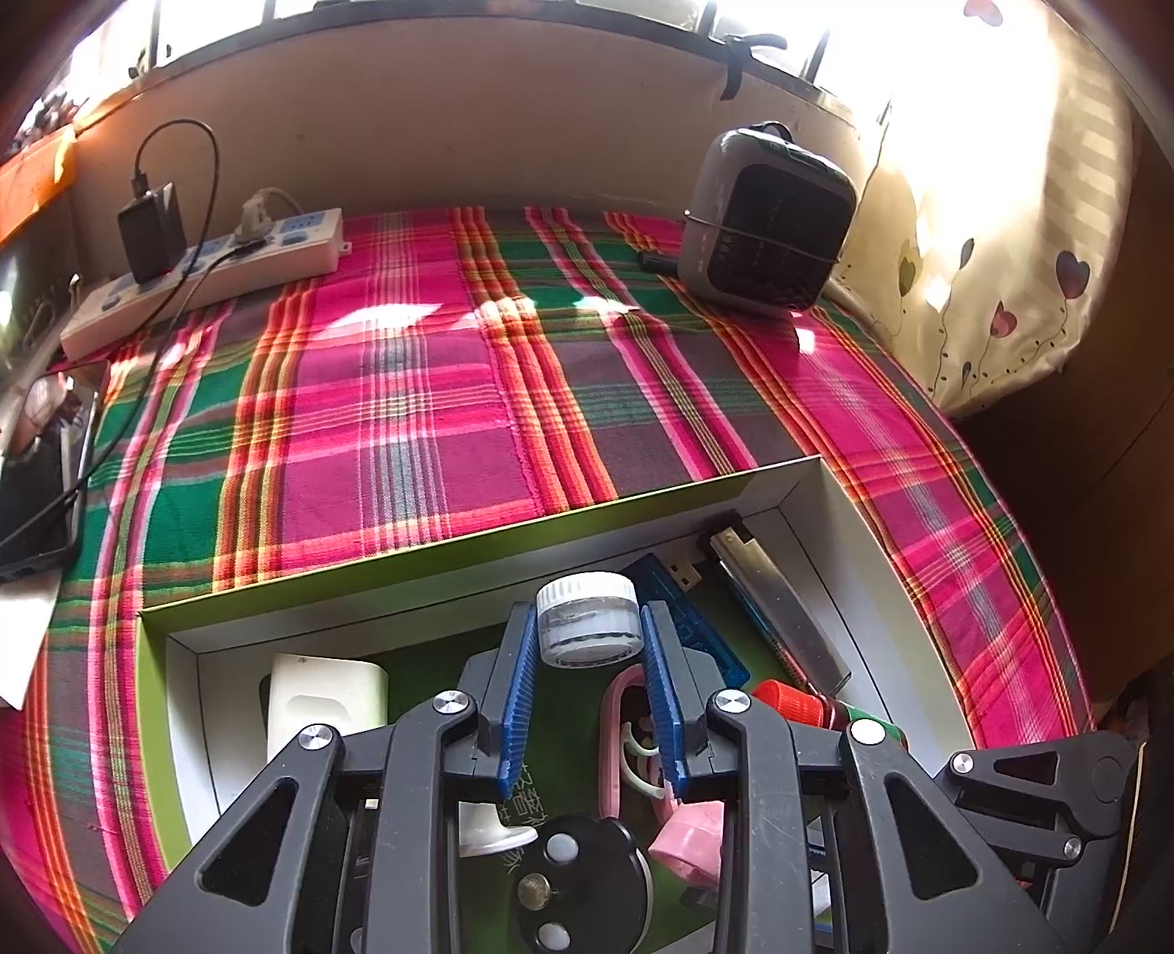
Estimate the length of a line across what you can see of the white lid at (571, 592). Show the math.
True size ≈ 2.5 cm
Opposite edges: (537, 595), (634, 589)
Size in pixels = √((634 − 537)² + (595 − 589)²) = 97 px
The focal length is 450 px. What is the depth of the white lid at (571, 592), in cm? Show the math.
Distance = focal length × true size / size in pixels = 450 × 2.5 / 97 = 11.6 cm
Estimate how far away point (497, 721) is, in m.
0.074
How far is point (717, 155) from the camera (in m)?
0.218
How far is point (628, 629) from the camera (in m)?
0.106
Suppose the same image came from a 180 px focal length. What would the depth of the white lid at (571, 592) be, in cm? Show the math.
Distance = focal length × true size / size in pixels = 180 × 2.5 / 97 = 4.6 cm
